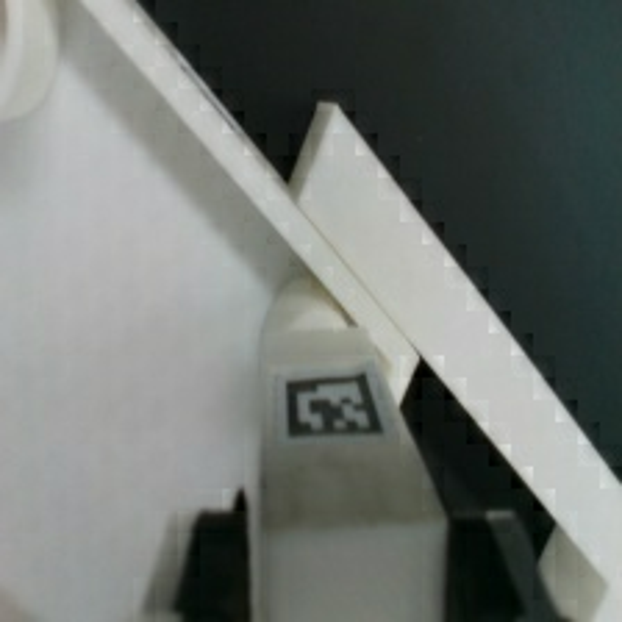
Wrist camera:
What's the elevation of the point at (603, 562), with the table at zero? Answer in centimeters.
3.0cm
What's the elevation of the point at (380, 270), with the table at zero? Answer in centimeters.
2.9cm
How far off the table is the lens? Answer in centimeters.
15.7cm
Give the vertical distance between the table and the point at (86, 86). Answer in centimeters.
0.0cm
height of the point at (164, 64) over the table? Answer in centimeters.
2.9cm
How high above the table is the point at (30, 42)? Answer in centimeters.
2.4cm
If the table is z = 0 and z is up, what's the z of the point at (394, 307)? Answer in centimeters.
2.9cm
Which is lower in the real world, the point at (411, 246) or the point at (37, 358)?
The point at (37, 358)
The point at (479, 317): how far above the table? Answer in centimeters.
3.0cm
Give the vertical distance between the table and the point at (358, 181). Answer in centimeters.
2.9cm
